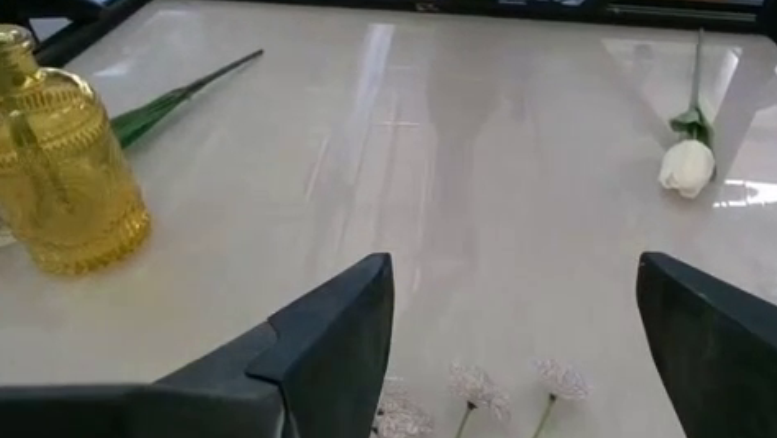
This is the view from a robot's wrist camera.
(1) For the green stem @ (548, 410), give the up-or-down offset from the gripper's boresight in the wrist image. (in millimeters)
Solution: down: 137
(2) Is the vase positioned less than 100 mm from the arm's fingertips? (yes/no)
Solution: No
(3) How far does the hand have to reach forward to get level with the green stem @ (548, 410)? (in millimeters) Just the number.
Solution: 111
(4) Depth reading at the white tulip @ (686, 173)? (in millimeters) Just the number.
Solution: 383
(5) Estimate the left/right move needed to align the gripper with the white tulip @ (686, 173). (in millimeters)
Solution: right: 147
(6) From the jaws, how far left or right is the green stem @ (548, 410)? (in millimeters)
Solution: right: 29
